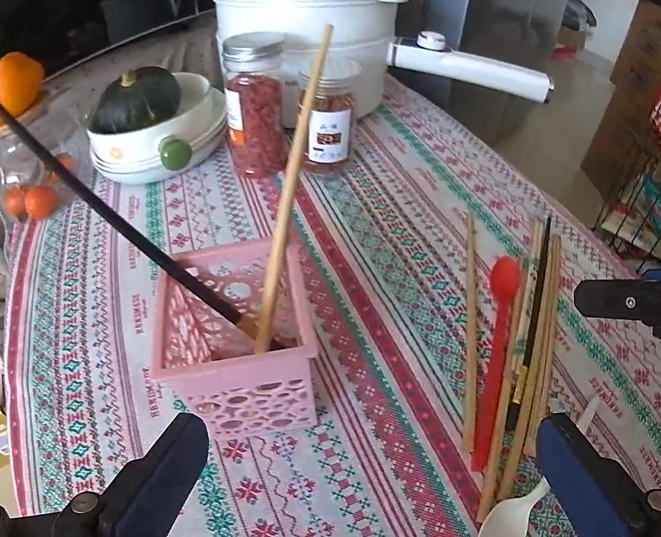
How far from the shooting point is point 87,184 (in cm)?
42.1

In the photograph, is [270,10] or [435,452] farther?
[270,10]

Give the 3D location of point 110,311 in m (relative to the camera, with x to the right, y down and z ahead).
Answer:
(-0.190, 0.032, 0.305)

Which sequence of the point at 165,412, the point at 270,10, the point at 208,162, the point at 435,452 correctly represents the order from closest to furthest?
the point at 435,452
the point at 165,412
the point at 270,10
the point at 208,162

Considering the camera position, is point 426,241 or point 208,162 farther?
point 208,162

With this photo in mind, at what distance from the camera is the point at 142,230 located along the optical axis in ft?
1.210

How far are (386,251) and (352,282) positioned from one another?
4.7 cm

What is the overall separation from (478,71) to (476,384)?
383mm

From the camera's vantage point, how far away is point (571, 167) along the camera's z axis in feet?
3.617

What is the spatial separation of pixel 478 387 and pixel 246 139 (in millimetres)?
314

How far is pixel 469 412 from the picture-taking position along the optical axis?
0.801 feet

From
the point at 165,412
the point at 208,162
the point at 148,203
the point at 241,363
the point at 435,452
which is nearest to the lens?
the point at 241,363

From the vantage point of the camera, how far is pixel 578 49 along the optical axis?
198.3 cm

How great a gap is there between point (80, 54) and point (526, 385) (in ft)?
2.112

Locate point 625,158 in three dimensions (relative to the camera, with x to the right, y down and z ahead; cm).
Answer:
(80.5, -33.3, 85.7)

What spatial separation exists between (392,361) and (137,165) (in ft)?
1.056

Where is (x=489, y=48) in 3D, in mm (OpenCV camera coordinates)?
(297, -444, 657)

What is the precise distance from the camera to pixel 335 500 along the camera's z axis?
0.213 meters

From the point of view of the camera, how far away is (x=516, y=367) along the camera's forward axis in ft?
0.866

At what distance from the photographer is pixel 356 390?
10.40 inches

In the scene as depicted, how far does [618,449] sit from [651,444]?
0.118ft

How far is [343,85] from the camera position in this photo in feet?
1.128
